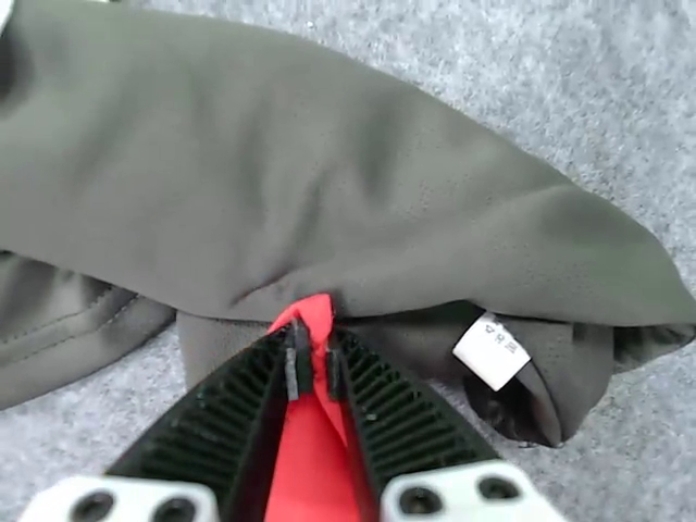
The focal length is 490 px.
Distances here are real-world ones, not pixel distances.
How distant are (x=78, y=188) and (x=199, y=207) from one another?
0.111 feet

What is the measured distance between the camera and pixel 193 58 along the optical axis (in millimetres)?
140

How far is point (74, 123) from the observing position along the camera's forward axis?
13.8 centimetres

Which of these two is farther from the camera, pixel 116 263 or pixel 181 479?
pixel 116 263

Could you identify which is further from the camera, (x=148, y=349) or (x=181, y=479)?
(x=148, y=349)

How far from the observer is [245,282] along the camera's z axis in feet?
0.476

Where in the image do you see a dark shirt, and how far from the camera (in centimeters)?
(326, 184), 13.9 centimeters

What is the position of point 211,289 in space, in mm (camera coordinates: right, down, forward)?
(-36, 10, 145)

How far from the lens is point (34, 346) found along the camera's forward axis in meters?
0.148

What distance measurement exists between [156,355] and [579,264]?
0.126m

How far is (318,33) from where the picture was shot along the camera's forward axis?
0.498 ft

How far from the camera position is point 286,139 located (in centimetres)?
14.1

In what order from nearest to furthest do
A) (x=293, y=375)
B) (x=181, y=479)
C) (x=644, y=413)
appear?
1. (x=181, y=479)
2. (x=293, y=375)
3. (x=644, y=413)

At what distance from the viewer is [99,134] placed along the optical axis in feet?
0.453

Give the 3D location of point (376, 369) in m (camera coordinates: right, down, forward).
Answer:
(0.009, 0.025, 0.109)

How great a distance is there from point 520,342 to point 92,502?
0.105 m

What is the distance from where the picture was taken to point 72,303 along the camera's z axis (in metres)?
0.147

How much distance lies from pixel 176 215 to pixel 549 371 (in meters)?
0.111
